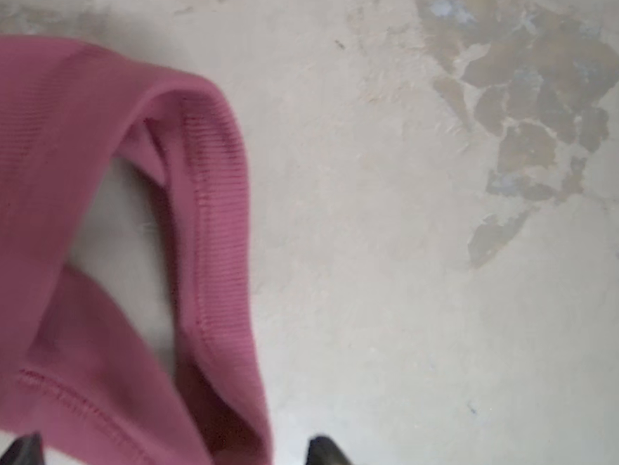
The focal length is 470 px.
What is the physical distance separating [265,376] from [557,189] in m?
0.146

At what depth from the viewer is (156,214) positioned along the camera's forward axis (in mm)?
154

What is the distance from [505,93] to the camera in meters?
0.223

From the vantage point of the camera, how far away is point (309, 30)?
181mm

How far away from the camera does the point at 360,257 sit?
191 millimetres

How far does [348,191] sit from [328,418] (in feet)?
0.255

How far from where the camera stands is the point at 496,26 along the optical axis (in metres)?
0.222

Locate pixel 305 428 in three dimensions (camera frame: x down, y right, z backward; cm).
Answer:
(6.5, -0.4, -18.0)

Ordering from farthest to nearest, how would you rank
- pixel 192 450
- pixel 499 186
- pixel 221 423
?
pixel 499 186, pixel 221 423, pixel 192 450

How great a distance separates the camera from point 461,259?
0.212m

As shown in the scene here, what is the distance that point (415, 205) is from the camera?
0.663 feet

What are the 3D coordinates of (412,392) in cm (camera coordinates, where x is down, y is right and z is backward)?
(5.5, 3.5, -20.1)

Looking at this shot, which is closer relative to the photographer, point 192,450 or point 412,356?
point 192,450

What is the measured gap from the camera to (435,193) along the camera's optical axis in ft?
0.678

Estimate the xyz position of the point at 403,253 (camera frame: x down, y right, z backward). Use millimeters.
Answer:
(7, 33, -199)

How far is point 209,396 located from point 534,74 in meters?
0.184

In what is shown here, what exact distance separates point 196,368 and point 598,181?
0.626 feet

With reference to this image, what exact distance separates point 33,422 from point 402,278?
139mm

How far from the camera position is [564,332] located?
0.771ft

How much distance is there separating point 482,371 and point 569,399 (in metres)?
0.043

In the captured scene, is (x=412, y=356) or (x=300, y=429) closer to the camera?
(x=300, y=429)

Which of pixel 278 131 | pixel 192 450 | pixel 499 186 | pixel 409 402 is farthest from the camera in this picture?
pixel 499 186

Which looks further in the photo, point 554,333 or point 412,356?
point 554,333
